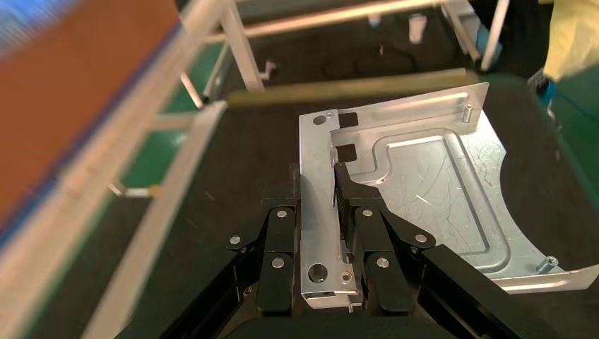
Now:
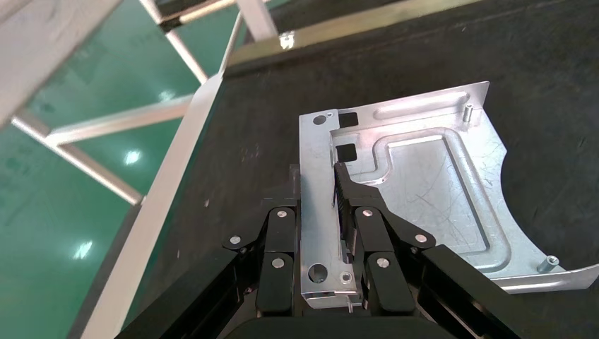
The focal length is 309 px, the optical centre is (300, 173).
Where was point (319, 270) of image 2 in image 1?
moved
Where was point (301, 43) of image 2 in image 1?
[279, 98]
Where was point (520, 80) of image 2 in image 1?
hidden
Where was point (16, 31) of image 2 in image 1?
[142, 104]
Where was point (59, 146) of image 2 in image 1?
hidden
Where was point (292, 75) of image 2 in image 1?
[271, 119]
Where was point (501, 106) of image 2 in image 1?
hidden
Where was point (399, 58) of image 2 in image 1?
hidden
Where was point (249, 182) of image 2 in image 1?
[238, 187]
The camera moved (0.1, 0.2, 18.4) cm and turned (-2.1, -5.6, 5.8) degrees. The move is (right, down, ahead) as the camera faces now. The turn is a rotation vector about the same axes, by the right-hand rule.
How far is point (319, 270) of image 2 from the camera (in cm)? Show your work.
Match in image 1: it moved, so can't triangulate
Estimated depth ≈ 13.4 cm
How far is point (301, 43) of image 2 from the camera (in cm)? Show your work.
Match in image 1: (279, 98)
Lens distortion: small
Corrected for the turn = (279, 98) rotated by (2.1, 5.6, -5.8) degrees = (301, 87)
Shift in y = 87 − 43 = 44 px
Pixels from centre = 87 − 173 = -86 px
Depth = (focal length × move down − pixels from centre × move ahead) / shift = (309 × 0.2 − (-86) × 18.4) / 44 = (61.8 − (-1582.4)) / 44 = 1644.2 / 44 = 37.4 cm
